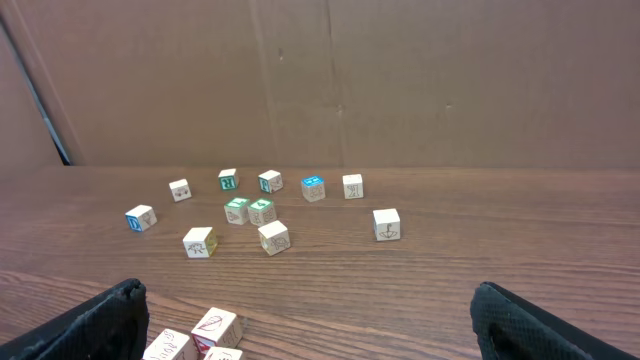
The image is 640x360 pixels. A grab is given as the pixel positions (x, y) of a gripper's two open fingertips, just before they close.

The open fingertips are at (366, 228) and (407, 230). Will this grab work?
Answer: Yes

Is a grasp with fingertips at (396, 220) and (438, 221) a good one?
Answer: No

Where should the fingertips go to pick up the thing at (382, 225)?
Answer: [[366, 232], [406, 228]]

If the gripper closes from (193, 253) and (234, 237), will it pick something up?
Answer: No

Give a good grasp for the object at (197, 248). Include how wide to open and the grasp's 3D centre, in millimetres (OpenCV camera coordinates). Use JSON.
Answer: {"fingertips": [[175, 262], [229, 234]], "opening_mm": 80, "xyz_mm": [-156, 96, 447]}

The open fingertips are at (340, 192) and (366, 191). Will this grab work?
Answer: Yes

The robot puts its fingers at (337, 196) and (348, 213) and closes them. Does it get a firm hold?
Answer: No

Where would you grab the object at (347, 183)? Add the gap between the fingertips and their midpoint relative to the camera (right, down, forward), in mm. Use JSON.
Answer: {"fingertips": [[338, 193], [368, 190]], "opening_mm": 51, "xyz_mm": [61, 22, 541]}

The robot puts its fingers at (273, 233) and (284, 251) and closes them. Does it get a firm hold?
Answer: Yes

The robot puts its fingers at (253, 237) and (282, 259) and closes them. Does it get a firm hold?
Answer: Yes

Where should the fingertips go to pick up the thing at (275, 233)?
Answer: [[257, 251], [292, 235]]

